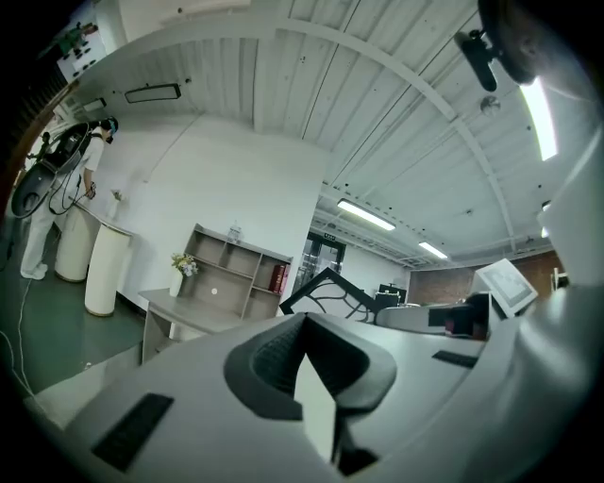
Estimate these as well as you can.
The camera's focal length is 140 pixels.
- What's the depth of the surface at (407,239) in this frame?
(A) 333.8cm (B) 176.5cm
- A
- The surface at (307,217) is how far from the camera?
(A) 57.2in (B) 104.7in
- A
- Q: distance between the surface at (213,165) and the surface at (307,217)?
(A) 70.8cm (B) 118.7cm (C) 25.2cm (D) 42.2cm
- B
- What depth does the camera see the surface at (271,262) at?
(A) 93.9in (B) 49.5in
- B
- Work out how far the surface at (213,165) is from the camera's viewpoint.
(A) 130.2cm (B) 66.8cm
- A
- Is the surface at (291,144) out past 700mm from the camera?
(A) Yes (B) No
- A
